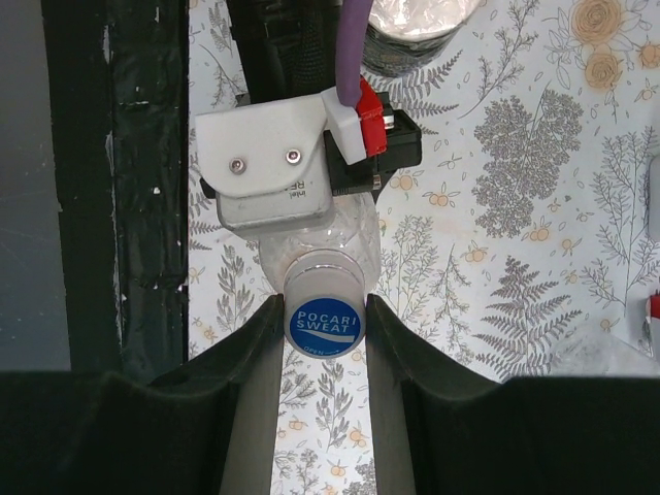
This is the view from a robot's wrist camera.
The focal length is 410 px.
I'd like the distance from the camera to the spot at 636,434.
3.1 cm, roughly.
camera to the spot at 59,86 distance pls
Estimated at 35.6 cm.
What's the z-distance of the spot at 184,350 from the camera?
Somewhere near 40.7 cm.
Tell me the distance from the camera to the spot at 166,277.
Depth: 39.1 cm.
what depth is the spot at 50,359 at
Roughly 41.5 cm.
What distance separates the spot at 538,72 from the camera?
It's 33.4 cm away.
